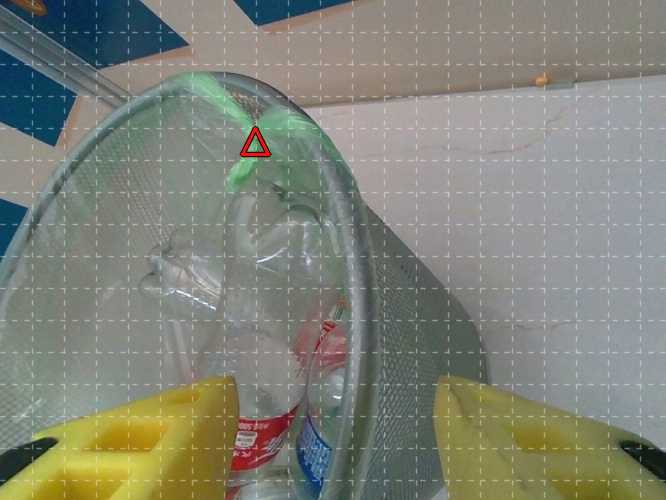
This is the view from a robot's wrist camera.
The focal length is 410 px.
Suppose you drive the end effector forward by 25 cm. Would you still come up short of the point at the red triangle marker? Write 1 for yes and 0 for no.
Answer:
0
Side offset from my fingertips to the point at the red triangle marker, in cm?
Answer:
3.4 cm to the left or so.
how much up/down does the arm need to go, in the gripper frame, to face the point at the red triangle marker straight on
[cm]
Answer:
Jog 3.6 cm up.
